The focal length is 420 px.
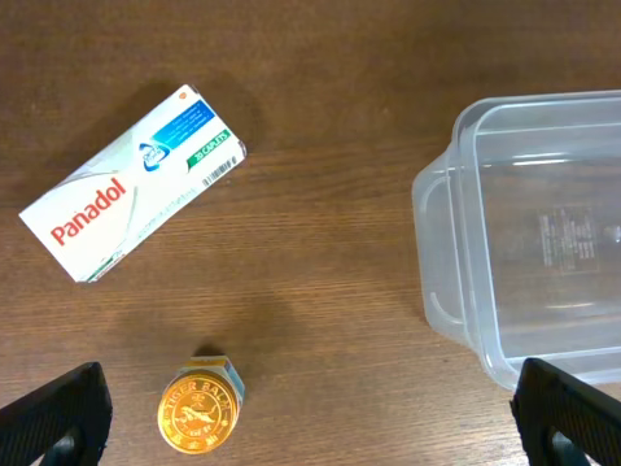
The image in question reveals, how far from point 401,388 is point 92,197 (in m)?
0.220

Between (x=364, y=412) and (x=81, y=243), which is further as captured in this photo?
(x=364, y=412)

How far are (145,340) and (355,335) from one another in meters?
0.131

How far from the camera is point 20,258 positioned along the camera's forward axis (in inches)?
10.08

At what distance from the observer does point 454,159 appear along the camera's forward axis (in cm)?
19.8

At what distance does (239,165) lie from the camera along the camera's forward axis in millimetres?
275

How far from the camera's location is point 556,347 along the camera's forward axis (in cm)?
28.7

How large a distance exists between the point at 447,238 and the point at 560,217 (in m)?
0.086

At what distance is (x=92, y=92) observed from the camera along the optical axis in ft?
0.887

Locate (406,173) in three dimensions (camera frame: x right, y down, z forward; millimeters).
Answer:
(65, -41, 287)

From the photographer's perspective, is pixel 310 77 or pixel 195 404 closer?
pixel 195 404

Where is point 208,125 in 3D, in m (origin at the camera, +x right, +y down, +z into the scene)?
(-0.059, -0.062, 0.244)

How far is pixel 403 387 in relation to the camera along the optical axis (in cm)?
27.3

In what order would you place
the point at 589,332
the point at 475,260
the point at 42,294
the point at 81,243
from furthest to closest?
1. the point at 589,332
2. the point at 42,294
3. the point at 81,243
4. the point at 475,260

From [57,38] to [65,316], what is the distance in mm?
177

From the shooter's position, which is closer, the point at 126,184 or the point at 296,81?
the point at 126,184

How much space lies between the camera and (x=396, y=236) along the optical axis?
0.924ft

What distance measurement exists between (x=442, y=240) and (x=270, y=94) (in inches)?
6.00

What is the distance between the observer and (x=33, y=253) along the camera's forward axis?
0.257 metres

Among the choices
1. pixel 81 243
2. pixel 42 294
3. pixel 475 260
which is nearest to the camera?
pixel 475 260

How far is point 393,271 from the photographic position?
0.917 ft

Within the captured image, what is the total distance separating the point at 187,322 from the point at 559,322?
0.251 meters

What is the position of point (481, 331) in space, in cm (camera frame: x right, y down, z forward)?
(7.6, 4.4, 18.6)
